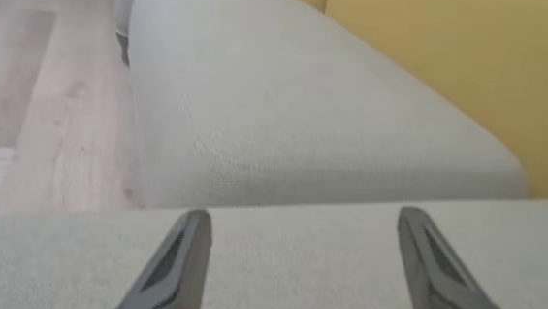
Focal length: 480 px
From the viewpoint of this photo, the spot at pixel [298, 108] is 0.680m away.
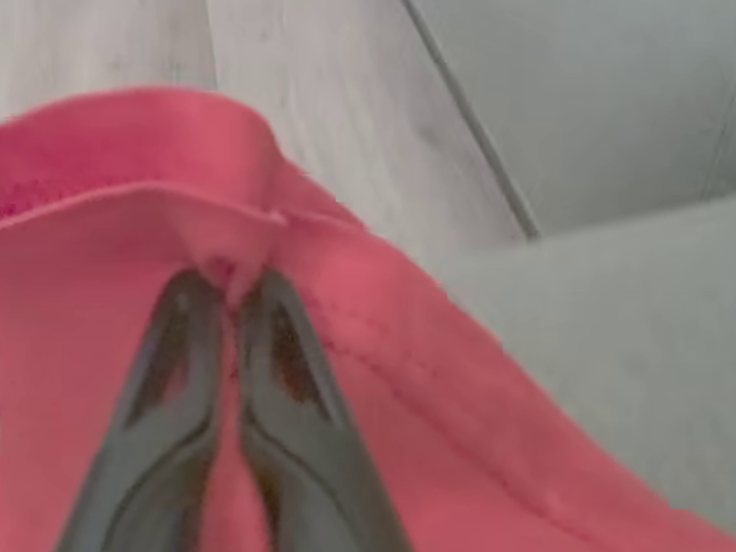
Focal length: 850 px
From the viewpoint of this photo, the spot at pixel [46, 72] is 1.209m away.
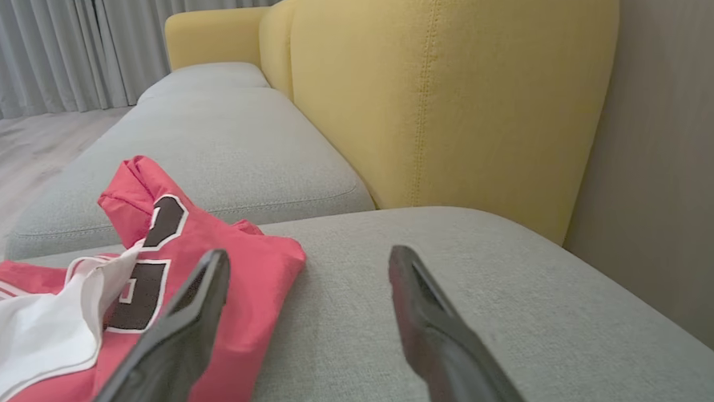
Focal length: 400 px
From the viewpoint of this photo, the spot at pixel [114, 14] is 2.960m away.
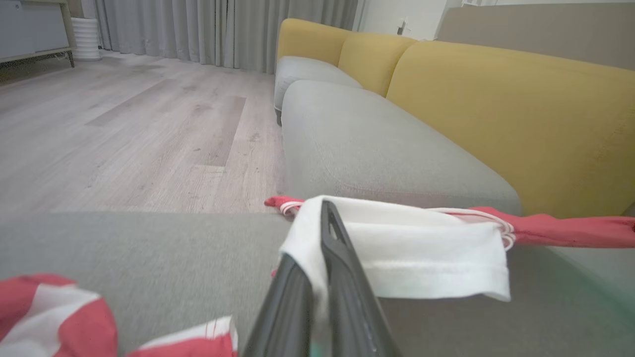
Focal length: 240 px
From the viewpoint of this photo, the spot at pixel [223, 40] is 2.905m away.
